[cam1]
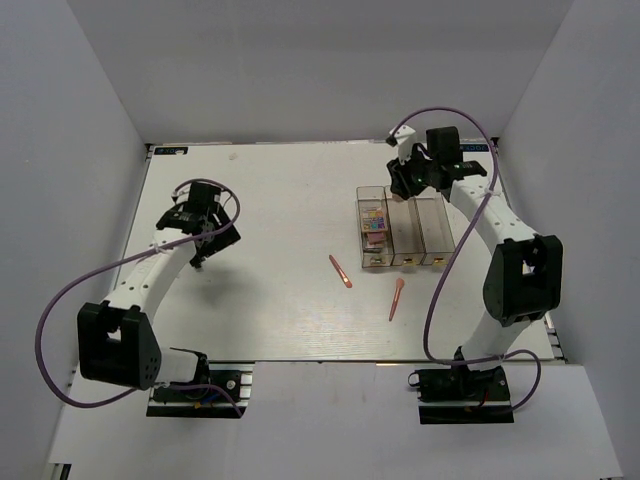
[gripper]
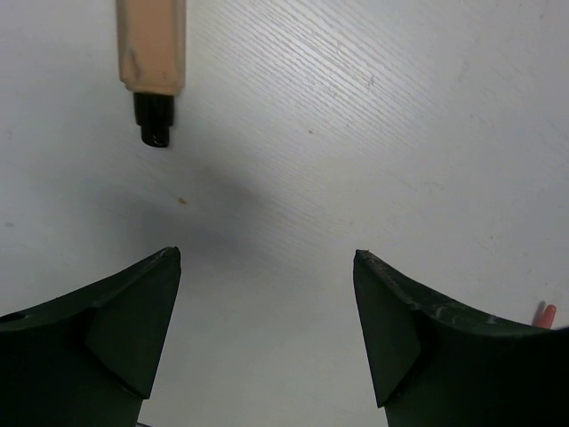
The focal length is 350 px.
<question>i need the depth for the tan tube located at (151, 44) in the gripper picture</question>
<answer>18.7 centimeters</answer>
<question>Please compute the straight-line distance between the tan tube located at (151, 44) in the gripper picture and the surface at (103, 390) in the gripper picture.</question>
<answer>17.2 centimeters</answer>
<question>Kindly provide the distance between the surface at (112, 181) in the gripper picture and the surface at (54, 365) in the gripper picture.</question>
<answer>19.3 centimeters</answer>
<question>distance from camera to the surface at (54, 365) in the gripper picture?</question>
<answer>6.7 centimeters</answer>
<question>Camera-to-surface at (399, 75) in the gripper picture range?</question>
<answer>23.3 centimeters</answer>
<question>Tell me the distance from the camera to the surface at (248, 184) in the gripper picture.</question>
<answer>24.8 centimeters</answer>
